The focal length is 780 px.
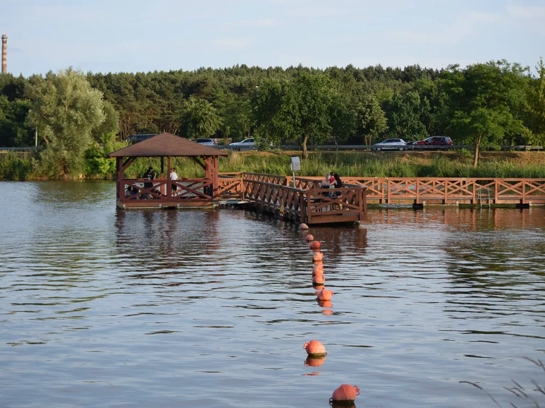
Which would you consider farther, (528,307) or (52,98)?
(52,98)

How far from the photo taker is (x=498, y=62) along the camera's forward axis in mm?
63023

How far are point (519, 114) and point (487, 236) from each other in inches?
1776

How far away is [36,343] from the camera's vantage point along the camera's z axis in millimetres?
11049

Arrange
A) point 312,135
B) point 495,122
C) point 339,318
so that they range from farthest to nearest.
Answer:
1. point 312,135
2. point 495,122
3. point 339,318

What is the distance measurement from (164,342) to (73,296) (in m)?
4.20

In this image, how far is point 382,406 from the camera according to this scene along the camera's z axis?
836 centimetres

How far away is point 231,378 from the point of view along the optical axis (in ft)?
30.7

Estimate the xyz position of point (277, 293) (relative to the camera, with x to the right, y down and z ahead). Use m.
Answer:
(0.10, 1.72, 14.93)

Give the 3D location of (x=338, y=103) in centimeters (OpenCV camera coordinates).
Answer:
(620, -954, 7382)

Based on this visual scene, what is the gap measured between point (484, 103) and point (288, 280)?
50422 millimetres

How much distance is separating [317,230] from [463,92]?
1575 inches

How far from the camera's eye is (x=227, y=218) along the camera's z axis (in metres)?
31.7

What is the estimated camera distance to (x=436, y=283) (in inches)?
634

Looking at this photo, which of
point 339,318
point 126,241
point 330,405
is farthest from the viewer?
point 126,241

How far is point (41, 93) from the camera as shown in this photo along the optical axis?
71.3 meters

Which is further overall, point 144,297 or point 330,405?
point 144,297

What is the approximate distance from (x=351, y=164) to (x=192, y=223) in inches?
1473

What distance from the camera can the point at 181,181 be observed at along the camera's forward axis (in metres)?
36.3

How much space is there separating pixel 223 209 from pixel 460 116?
31.6m

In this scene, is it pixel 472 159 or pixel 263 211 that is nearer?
pixel 263 211

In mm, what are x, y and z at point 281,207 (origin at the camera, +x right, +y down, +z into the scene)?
(349, 147, 30975)

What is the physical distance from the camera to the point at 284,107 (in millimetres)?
70517
